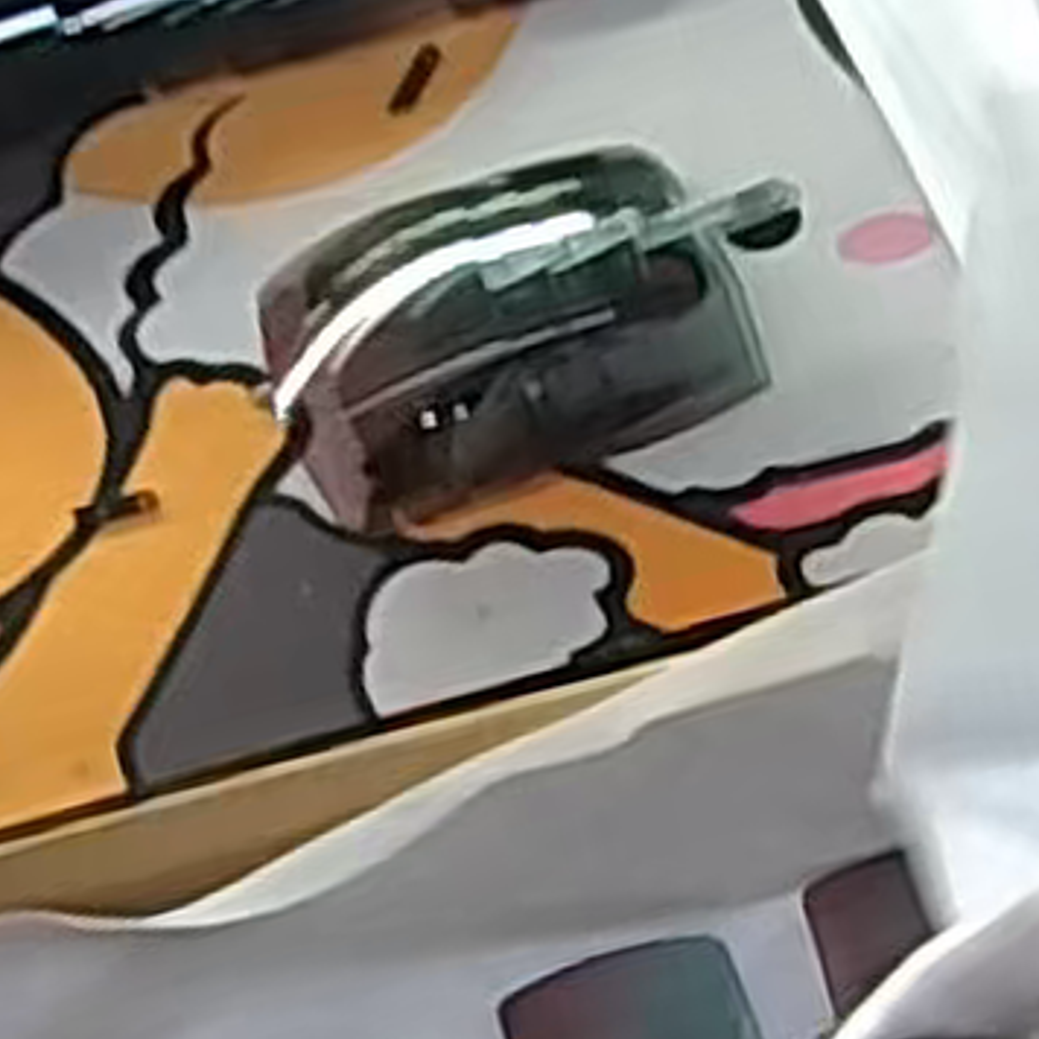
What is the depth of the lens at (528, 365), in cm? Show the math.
Edges: (269, 403), (801, 217)
Physical size: about 14.5 cm
Apparent size = sqrt((801 - 269)^2 + (403 - 217)^2) = 564 px
Focal length: about 2210 px
Distance from the camera = focal length * physical size / apparent size = 2210 * 14.5 / 564 = 56.8 cm
